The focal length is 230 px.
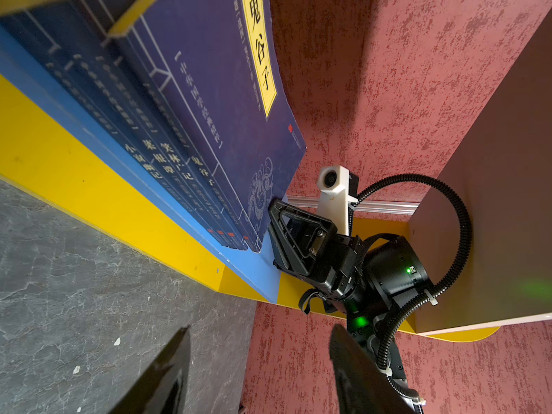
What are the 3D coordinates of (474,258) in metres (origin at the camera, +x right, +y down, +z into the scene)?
(0.214, 0.052, 0.268)

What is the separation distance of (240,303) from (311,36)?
63.7 cm

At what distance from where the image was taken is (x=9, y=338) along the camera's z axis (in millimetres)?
176

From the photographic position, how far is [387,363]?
29.6 centimetres

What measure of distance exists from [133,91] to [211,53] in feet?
0.145

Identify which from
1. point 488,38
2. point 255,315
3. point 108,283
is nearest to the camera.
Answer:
point 108,283

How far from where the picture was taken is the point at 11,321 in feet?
0.581

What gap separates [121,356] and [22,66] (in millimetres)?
327

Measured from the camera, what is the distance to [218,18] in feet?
0.360

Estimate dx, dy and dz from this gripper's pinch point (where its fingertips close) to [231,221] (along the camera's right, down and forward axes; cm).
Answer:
(-2.6, -4.0, 7.7)

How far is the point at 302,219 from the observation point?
264 millimetres

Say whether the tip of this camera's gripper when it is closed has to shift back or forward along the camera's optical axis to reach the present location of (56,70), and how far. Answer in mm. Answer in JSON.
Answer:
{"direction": "back", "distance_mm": 17}

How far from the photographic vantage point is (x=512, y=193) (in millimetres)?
220

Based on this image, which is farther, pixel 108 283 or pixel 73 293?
pixel 108 283

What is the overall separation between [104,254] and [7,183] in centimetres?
10.9

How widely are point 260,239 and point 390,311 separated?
0.675ft

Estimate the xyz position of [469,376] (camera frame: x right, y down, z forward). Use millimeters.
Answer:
(568, 468, 732)

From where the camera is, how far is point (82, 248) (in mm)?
229

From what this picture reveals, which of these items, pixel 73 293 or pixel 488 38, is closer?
pixel 73 293

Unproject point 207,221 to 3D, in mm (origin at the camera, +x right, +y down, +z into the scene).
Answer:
(-53, 11, 177)

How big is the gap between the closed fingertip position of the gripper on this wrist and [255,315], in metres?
0.879

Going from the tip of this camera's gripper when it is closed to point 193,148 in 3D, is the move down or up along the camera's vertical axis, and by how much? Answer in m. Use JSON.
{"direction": "up", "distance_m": 0.076}

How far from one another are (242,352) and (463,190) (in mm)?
704

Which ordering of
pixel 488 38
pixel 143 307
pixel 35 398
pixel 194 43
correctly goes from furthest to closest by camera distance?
pixel 488 38, pixel 143 307, pixel 35 398, pixel 194 43

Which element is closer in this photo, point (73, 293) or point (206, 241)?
point (206, 241)

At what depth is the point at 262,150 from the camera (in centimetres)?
18.8

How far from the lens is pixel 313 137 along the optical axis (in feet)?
2.161
